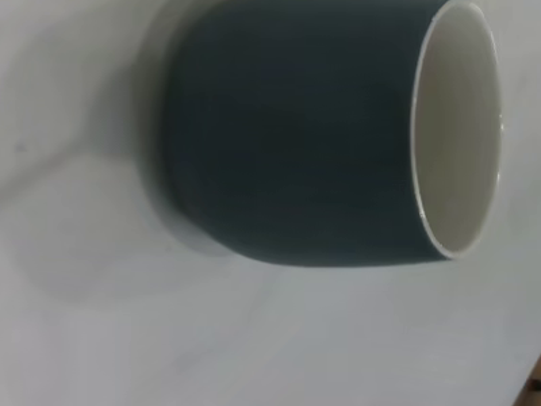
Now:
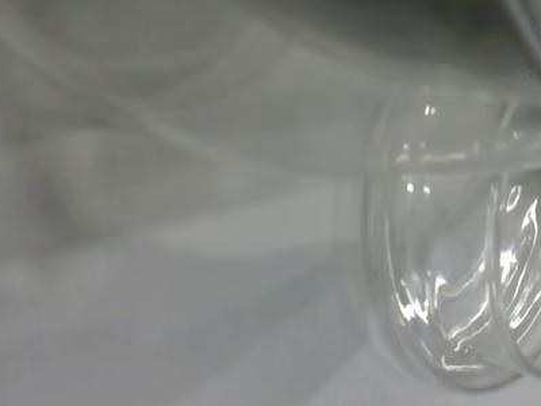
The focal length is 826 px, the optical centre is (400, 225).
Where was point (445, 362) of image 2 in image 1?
out of view
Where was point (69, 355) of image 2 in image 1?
out of view
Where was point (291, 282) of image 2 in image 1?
out of view
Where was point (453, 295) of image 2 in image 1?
out of view
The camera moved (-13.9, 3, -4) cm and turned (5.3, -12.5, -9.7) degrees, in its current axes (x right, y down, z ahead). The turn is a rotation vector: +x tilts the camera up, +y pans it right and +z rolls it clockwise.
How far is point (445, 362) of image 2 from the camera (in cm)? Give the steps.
In image 1: out of view, so can't triangulate
Depth: about 20.1 cm
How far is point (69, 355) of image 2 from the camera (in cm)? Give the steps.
In image 1: out of view, so can't triangulate
Depth: about 12.4 cm
